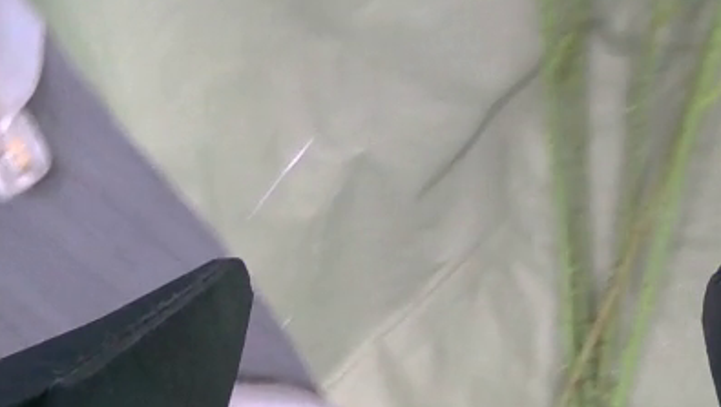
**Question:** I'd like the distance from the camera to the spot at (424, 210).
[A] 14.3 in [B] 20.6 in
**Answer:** [A]

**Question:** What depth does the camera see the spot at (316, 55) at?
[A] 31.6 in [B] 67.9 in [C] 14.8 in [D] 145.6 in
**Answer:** [C]

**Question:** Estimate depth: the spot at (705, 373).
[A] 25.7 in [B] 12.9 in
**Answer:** [B]

